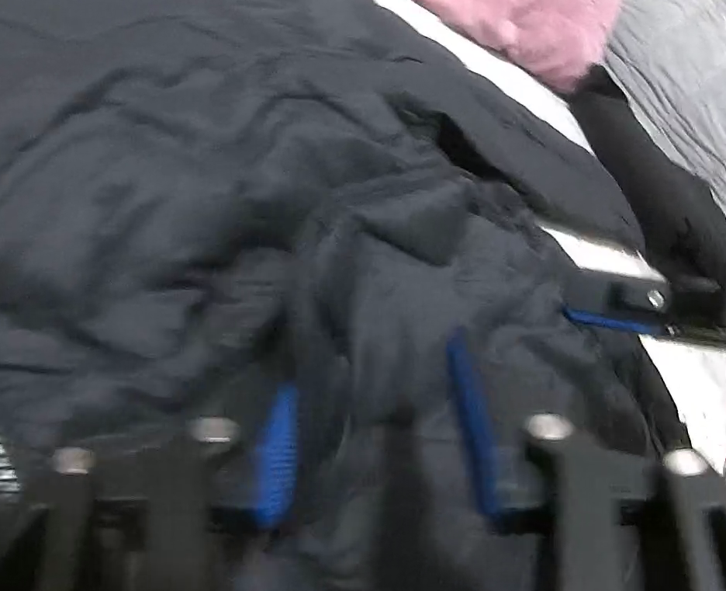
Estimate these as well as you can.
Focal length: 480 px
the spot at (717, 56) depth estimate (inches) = 29.3
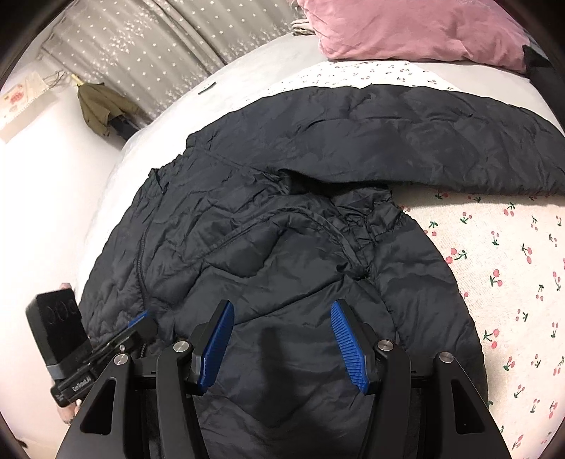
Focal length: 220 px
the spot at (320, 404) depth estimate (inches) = 4.5
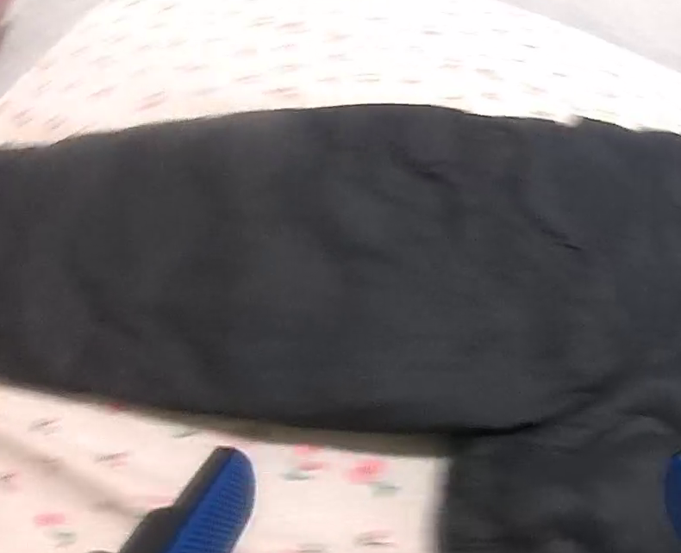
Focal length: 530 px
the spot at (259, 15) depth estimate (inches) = 15.5
